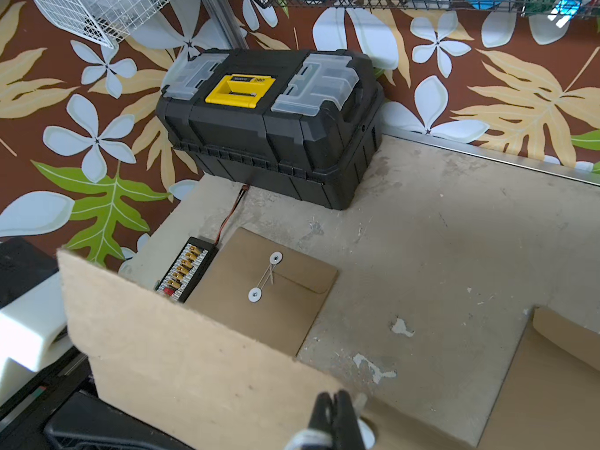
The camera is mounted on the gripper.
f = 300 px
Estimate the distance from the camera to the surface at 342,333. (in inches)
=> 17.1 inches
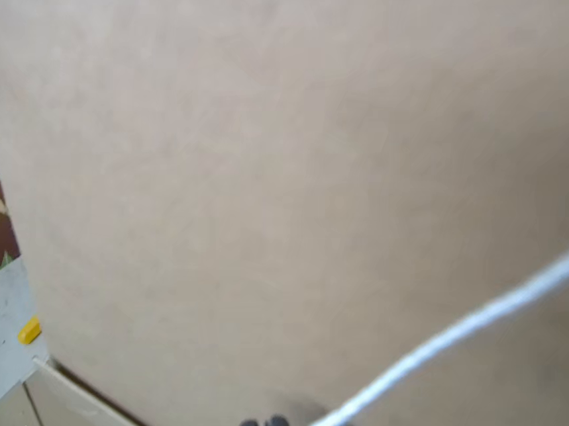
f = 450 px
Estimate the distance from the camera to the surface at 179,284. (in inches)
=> 4.3 inches
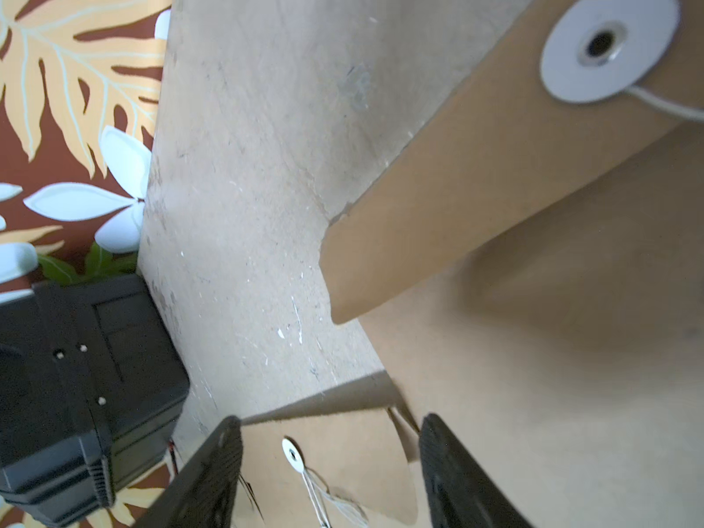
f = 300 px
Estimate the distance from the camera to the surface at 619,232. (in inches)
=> 3.4 inches
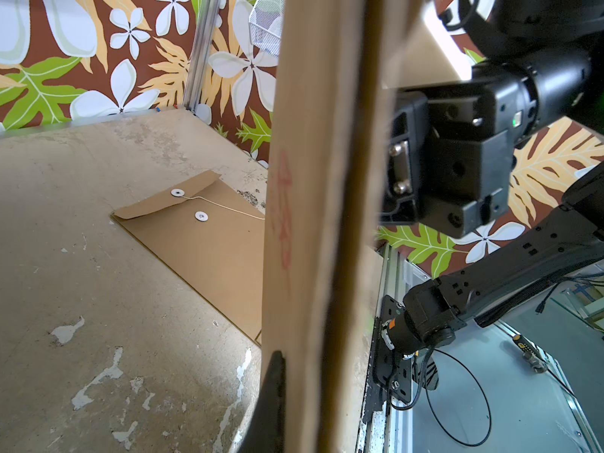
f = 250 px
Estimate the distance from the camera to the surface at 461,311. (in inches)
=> 15.8 inches
